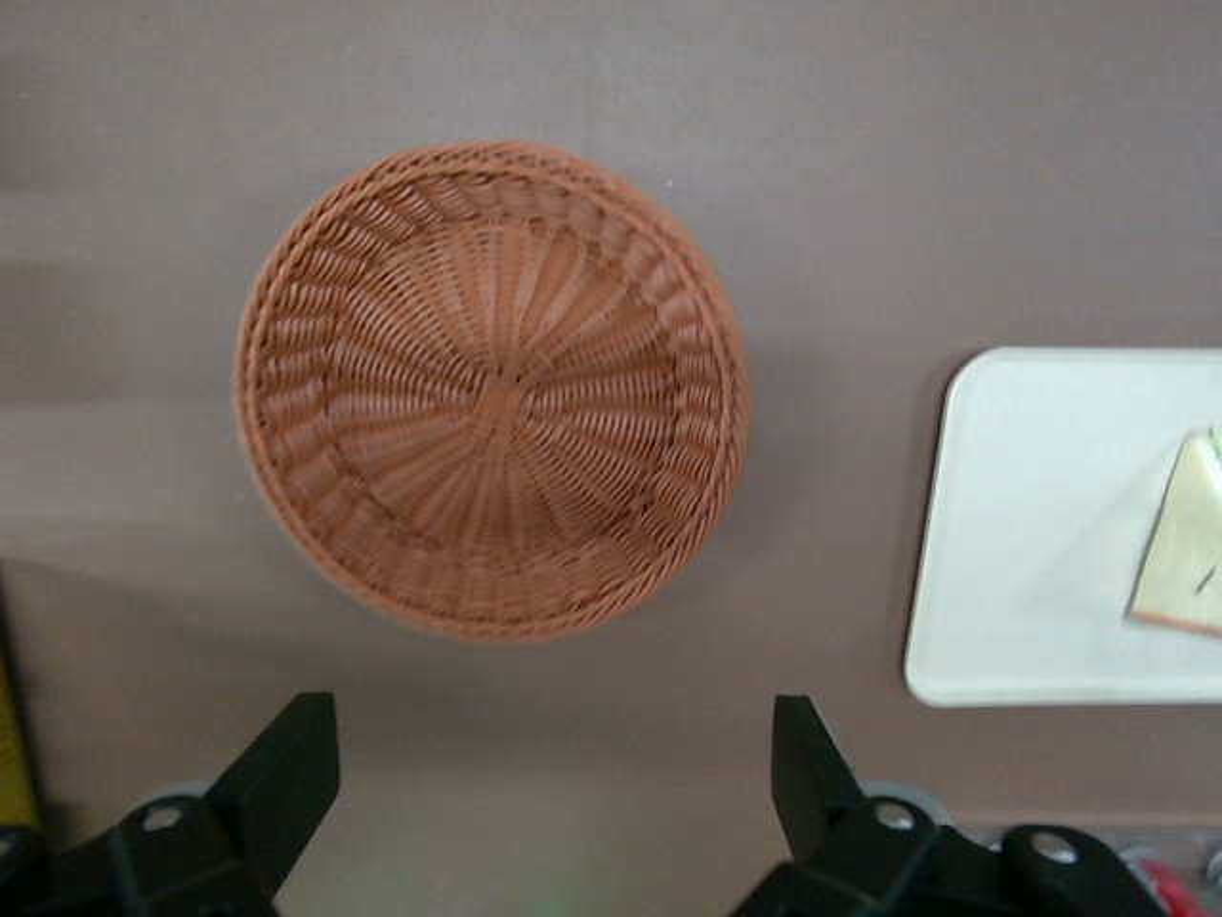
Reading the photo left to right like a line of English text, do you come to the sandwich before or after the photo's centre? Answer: After.
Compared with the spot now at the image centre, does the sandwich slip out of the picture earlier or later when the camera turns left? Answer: Earlier.
